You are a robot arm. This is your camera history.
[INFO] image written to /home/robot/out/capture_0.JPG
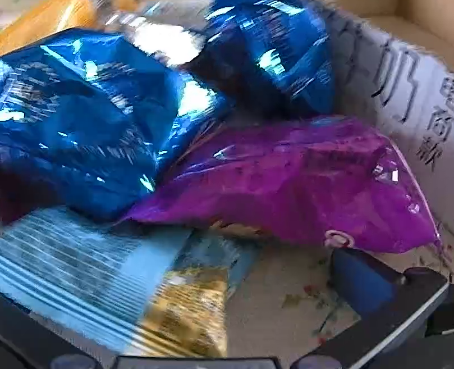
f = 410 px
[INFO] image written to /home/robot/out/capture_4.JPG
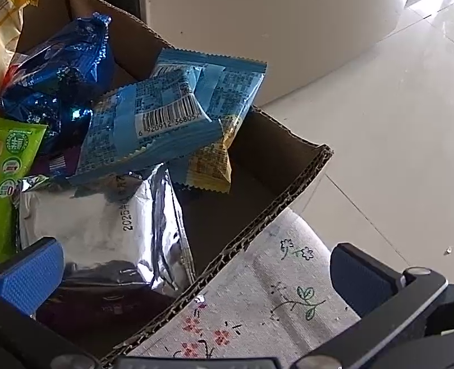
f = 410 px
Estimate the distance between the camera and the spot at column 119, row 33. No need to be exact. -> Its depth is about 30 centimeters.
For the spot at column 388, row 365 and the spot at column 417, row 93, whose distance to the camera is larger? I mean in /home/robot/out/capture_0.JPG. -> The spot at column 417, row 93, it's more distant.
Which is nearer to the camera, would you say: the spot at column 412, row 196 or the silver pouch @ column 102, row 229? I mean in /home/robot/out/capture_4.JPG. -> The silver pouch @ column 102, row 229 is closer to the camera.
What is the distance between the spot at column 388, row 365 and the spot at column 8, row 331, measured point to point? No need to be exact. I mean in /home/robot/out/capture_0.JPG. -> My estimate is 6 centimeters.
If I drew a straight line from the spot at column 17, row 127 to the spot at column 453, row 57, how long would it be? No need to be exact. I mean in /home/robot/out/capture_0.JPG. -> About 33 centimeters.
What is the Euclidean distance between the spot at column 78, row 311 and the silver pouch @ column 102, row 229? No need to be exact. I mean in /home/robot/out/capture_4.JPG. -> Somewhere around 5 centimeters.
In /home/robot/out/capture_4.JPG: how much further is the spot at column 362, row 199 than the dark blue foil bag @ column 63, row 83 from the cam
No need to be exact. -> by 46 centimeters
